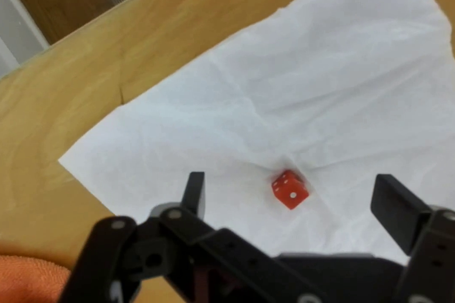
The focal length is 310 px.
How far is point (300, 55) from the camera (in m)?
0.17
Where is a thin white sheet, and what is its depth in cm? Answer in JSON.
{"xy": [359, 94], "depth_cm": 17.5}
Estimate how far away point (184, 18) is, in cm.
16.3
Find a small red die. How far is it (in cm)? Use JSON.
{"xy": [290, 191], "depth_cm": 18.4}
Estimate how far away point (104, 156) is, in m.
0.18
